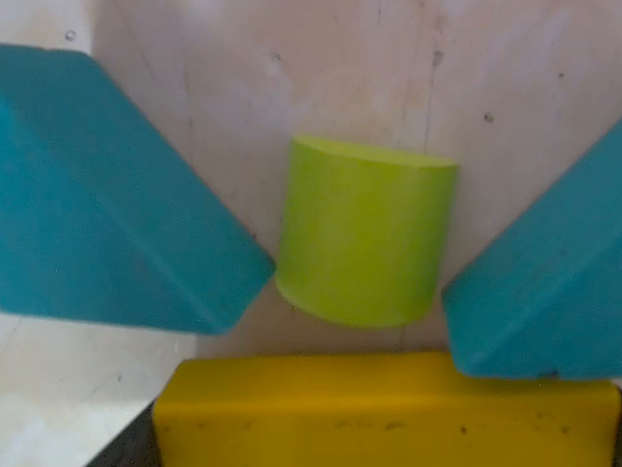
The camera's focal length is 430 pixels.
[request] Give me the depth of the yellow bar at [387, 462]. Report lengths in m. No need to be exact. Answer in a sentence.
[reply] It's roughly 0.08 metres from the lens.
